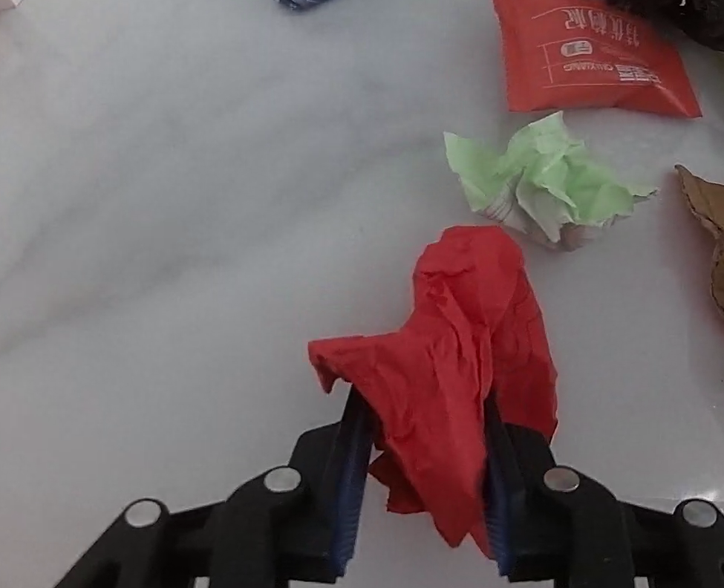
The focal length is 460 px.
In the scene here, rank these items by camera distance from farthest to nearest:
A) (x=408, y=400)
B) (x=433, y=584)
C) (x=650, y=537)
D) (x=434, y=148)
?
(x=434, y=148), (x=433, y=584), (x=408, y=400), (x=650, y=537)

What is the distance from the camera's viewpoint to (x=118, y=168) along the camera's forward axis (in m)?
0.17

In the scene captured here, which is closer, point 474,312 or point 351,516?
point 351,516

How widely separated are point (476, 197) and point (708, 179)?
3.76 inches

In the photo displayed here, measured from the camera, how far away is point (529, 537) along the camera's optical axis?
0.07 m

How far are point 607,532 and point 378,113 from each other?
0.14 meters

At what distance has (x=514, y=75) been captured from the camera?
0.13m

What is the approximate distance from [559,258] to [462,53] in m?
0.09

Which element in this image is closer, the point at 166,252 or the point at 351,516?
the point at 351,516

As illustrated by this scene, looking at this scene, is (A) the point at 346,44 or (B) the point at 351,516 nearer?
(B) the point at 351,516

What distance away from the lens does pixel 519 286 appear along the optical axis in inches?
4.48

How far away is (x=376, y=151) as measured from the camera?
15.1cm

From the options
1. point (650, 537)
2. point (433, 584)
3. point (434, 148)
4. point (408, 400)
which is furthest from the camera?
point (434, 148)

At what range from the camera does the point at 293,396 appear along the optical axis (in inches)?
5.44

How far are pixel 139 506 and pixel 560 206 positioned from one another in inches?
4.76

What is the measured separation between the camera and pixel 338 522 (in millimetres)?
72

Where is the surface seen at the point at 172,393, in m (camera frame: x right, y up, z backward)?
(-0.065, -0.034, -0.145)

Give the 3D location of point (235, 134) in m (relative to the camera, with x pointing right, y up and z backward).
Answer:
(-0.049, 0.060, -0.161)

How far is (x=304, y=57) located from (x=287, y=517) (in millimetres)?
162

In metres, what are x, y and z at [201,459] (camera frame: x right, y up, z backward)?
(-0.054, -0.054, -0.138)

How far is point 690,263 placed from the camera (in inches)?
4.97

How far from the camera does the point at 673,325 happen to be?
0.12 m

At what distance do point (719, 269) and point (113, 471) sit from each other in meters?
0.22
